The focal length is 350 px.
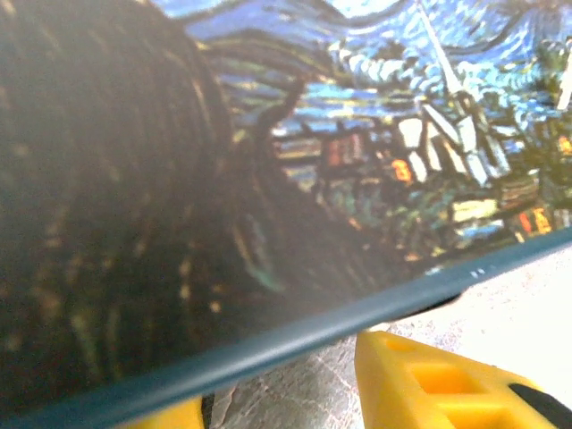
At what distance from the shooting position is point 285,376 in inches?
4.02

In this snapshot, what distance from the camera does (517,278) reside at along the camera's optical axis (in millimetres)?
153

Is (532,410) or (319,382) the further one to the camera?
(319,382)

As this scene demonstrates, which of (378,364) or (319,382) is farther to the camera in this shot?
(319,382)

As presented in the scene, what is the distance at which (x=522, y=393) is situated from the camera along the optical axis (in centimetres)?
6.0

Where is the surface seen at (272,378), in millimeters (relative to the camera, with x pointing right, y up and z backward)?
(-3, -47, -101)

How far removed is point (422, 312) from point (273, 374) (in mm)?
61

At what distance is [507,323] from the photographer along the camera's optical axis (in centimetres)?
14.2

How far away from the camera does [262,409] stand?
0.097 meters

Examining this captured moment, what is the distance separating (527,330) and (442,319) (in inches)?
1.82

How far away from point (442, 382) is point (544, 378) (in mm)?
105

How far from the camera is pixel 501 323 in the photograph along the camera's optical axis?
14.1 cm

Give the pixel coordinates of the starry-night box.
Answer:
(384, 161)

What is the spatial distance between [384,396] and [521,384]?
0.024 metres

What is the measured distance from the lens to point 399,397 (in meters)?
0.062

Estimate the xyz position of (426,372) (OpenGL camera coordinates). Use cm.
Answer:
(3.0, -3.2, -7.1)

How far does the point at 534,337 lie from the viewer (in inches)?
5.74
